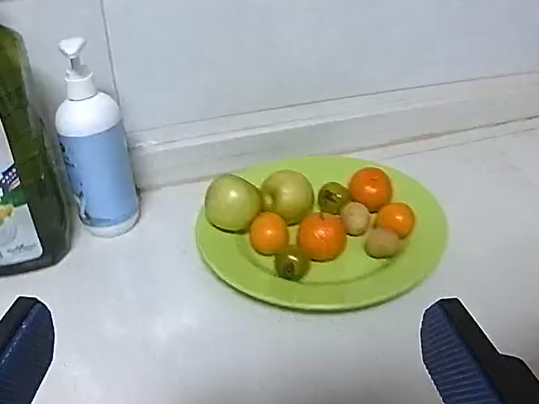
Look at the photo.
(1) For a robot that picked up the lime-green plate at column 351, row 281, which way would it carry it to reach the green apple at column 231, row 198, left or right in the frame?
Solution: left
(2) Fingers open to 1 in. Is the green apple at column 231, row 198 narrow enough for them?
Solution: No.
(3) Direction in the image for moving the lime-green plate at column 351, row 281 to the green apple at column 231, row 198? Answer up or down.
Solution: up
